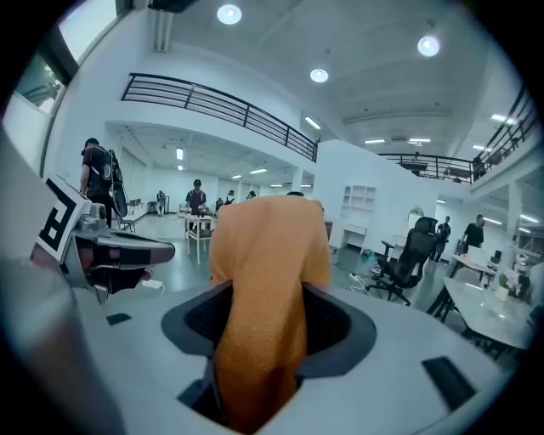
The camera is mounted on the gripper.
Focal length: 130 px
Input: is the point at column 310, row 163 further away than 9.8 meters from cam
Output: no
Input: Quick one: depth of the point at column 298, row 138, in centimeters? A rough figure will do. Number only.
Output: 404
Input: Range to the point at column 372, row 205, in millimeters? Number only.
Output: 3002
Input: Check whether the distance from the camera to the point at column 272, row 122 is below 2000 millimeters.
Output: no
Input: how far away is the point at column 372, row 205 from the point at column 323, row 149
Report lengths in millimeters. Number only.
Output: 2721
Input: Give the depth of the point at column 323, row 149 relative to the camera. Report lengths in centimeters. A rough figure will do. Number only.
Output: 427
